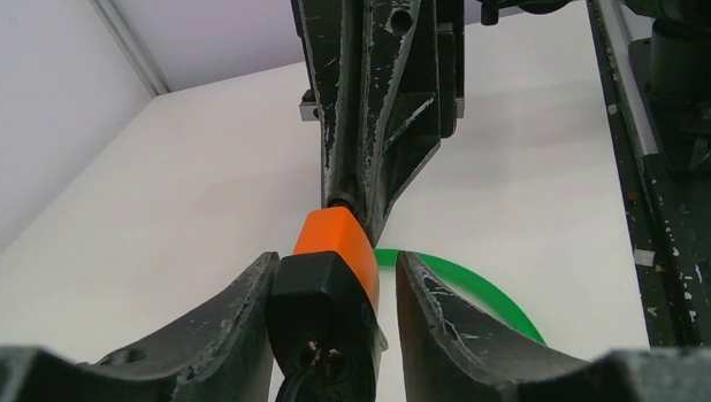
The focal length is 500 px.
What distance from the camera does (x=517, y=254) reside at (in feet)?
1.144

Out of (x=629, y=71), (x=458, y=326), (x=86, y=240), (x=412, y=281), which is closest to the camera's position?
(x=458, y=326)

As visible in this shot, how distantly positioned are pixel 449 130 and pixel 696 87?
25.7 cm

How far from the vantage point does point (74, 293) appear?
495 mm

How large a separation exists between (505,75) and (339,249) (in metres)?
0.467

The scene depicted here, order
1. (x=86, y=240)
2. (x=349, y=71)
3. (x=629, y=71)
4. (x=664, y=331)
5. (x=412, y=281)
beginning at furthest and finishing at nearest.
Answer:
1. (x=86, y=240)
2. (x=629, y=71)
3. (x=664, y=331)
4. (x=349, y=71)
5. (x=412, y=281)

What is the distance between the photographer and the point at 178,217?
0.540m

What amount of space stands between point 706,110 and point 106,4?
83.6 centimetres

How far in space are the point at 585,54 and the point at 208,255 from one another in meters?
0.431

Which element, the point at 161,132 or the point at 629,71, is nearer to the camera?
the point at 629,71

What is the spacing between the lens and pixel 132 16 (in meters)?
0.826

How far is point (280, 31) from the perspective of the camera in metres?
0.786

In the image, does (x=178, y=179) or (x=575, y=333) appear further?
(x=178, y=179)

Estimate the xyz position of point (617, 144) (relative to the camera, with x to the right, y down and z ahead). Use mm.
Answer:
(219, -48, 416)

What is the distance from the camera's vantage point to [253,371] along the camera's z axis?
111mm

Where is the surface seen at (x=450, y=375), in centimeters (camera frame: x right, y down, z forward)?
(1.5, 2.9, 8.1)

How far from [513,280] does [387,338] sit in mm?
93

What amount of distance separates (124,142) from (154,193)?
212 mm

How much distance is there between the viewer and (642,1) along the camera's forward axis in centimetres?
34.6

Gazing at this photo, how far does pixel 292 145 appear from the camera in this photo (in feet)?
1.896

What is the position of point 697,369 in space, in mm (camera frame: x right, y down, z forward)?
(23, 12, 34)

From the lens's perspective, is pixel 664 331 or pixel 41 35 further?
pixel 41 35

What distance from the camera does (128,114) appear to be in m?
0.846
